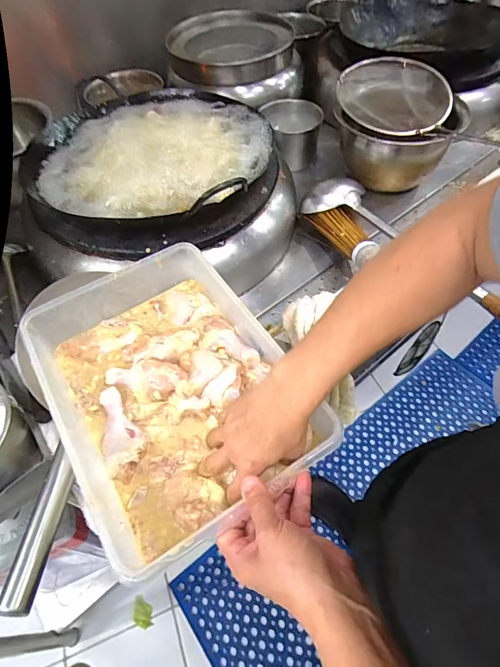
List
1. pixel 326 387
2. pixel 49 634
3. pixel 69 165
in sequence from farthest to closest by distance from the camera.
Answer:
pixel 49 634, pixel 69 165, pixel 326 387

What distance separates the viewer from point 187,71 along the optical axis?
3.039 feet

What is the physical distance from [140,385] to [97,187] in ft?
1.187

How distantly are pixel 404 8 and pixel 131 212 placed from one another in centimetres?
112.3

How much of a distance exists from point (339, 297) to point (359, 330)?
0.140 feet

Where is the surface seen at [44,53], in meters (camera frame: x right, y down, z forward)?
(-0.580, -0.793, 1.075)

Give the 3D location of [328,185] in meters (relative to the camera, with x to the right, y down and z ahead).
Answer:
(0.159, -0.298, 0.766)

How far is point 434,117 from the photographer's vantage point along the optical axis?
79.2cm

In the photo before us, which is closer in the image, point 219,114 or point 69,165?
point 69,165

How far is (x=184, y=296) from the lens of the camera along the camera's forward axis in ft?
1.909

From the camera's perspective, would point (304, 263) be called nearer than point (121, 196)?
No

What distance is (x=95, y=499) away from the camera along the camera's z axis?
0.379 m

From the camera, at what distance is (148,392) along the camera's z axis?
481 mm

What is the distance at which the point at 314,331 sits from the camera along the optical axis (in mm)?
364

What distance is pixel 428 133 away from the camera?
0.755 meters

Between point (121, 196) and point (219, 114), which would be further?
point (219, 114)

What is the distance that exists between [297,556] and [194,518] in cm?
14.9

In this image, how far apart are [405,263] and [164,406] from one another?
0.335 metres

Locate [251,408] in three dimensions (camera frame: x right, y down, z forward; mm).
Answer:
(2, 78, 391)

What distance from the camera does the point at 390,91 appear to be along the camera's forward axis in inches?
33.14

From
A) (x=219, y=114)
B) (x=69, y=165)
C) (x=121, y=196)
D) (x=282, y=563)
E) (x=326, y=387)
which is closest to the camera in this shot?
(x=282, y=563)

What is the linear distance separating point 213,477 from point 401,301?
0.283 m

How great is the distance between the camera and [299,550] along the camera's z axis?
0.991 ft
